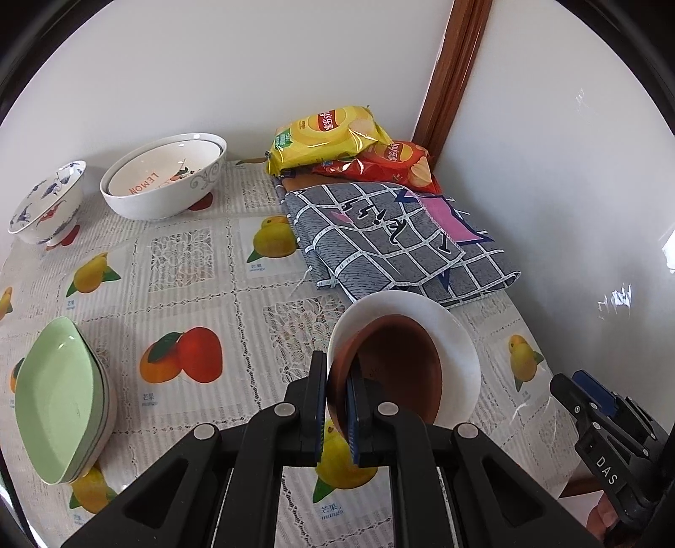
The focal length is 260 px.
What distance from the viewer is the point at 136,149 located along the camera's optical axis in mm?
274

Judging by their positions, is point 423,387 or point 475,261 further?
point 475,261

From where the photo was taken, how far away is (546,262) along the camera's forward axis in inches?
13.09

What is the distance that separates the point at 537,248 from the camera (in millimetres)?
346

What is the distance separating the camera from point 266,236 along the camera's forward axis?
289 millimetres

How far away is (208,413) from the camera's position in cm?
17.3

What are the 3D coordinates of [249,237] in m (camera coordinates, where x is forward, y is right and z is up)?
(0.283, -0.097, 0.064)

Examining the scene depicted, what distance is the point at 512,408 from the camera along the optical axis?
0.217 metres

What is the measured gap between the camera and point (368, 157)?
0.351m

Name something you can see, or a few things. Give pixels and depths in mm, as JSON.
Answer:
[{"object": "yellow crisp bag", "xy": [325, 139], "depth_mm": 317}, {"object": "tablecloth", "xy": [202, 269], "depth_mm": 249}, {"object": "inner bowl", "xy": [162, 179], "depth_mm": 316}, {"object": "large white bowl", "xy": [168, 202], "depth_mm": 243}, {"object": "brown bowl", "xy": [396, 371], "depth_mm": 139}]

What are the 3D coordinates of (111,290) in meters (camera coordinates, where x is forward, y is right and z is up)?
(0.209, -0.244, 0.004)

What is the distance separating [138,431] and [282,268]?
21.4 cm

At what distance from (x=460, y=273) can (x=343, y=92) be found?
15.36 inches

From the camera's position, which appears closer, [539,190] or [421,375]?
[421,375]

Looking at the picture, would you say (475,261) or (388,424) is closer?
(388,424)

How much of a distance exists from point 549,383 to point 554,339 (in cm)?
14.3

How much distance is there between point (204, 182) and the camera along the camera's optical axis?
0.264m

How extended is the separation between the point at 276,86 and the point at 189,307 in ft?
1.273
